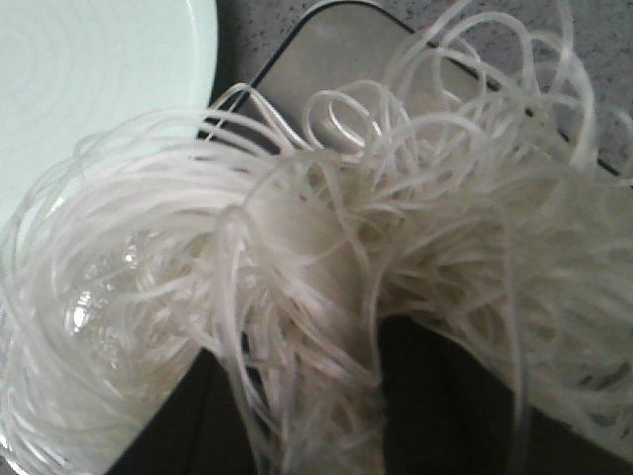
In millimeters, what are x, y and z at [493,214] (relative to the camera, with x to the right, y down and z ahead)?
(42, -3, 114)

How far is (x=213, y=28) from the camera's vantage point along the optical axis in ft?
0.618

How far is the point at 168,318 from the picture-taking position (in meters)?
0.114

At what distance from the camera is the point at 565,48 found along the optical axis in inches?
7.61

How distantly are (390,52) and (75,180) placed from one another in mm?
111

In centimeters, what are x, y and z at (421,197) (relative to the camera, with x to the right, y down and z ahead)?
(2.6, -0.7, 11.8)

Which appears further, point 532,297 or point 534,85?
point 534,85

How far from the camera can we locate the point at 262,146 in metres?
0.161

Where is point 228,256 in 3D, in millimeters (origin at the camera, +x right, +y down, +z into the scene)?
(-18, 7, 104)

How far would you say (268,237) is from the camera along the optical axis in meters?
0.109

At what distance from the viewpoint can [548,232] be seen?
0.117m

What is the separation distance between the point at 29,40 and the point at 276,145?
0.121 meters

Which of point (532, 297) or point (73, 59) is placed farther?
point (73, 59)

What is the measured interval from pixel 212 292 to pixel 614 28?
197 mm

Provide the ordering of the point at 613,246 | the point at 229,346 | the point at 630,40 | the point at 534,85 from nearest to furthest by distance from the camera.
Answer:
1. the point at 229,346
2. the point at 613,246
3. the point at 534,85
4. the point at 630,40

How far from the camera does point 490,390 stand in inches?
3.11

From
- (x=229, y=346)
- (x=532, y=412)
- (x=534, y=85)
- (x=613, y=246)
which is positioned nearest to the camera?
(x=532, y=412)

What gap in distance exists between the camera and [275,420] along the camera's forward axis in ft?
0.293

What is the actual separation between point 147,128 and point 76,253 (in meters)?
0.074

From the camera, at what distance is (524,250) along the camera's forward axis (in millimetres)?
114

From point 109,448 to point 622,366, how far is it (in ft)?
0.394

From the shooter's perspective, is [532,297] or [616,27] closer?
[532,297]

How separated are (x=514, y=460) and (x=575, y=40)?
0.188 meters
